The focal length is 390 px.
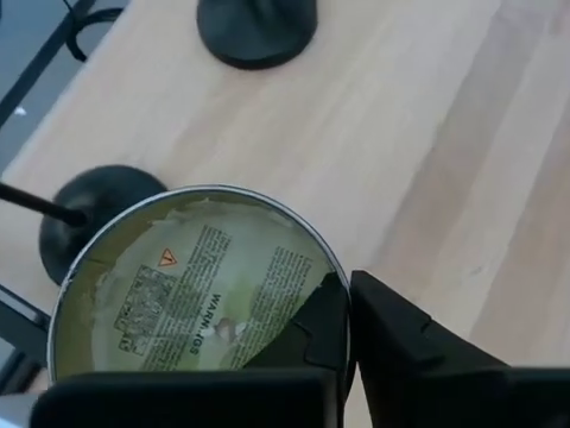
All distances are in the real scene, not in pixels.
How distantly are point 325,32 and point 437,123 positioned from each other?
0.078 meters

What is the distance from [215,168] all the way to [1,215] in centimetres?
11.2

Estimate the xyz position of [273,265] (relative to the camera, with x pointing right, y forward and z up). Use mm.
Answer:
(-3, 121, -16)

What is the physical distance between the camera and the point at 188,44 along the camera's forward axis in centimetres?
21.6

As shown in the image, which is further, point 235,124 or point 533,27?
point 533,27

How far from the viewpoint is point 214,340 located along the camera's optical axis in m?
0.122

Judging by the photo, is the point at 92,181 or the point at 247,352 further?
the point at 92,181

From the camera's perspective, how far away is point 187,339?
0.402ft

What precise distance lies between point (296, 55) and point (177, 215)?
0.407 feet

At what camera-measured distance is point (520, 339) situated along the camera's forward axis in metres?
0.289

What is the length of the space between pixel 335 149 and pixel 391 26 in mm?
77

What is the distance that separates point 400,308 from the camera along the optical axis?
3.08 inches

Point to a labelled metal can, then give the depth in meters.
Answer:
(200, 312), 0.123 meters

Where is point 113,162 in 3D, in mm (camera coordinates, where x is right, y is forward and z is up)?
(-88, 203, 27)

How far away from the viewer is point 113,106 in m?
0.211

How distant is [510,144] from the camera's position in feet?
1.078

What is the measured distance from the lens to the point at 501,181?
321 millimetres

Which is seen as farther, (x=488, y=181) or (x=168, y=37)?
(x=488, y=181)
